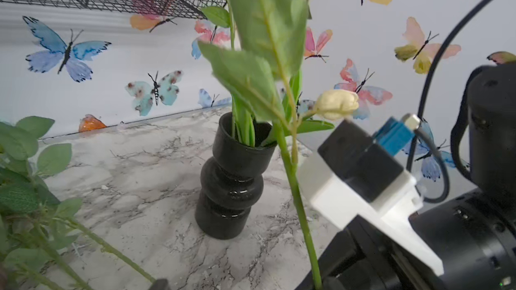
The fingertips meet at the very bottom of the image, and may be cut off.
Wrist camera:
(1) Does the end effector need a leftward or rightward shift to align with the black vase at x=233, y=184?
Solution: Left
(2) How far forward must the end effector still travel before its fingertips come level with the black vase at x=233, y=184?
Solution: About 27.5 cm
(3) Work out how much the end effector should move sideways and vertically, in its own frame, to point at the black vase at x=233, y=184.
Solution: Left by 1.1 cm, down by 16.5 cm
